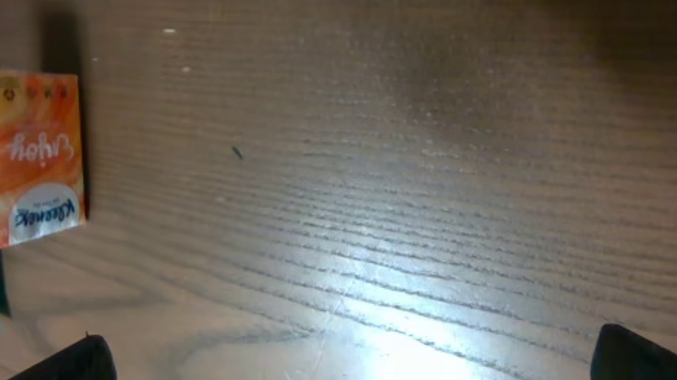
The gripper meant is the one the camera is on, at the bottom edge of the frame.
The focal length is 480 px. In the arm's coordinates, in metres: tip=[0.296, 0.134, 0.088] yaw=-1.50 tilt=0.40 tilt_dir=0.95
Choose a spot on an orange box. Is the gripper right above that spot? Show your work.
Orange box: pixel (5, 111)
Spot straight below the gripper: (421, 245)
Error right in the image ≈ -0.166 m
Error up in the image ≈ 0.051 m
Image right, in the arm's axes = (cos(yaw), sin(yaw)) = (cos(-1.50), sin(-1.50)) = (0.071, -0.997)
Image up, in the arm's axes = (-sin(yaw), cos(yaw)) = (0.997, 0.071)
Move = error right × image right + error up × image up = -0.166 × (0.071, -0.997) + 0.051 × (0.997, 0.071) = (0.039, 0.169) m
Target = tip + move = (0.296, 0.134) + (0.039, 0.169) = (0.335, 0.303) m
Distance to move = √(0.039² + 0.169²) = 0.173 m
Lined up (within 0.02 m)? 0.173 ≥ 0.02, so no
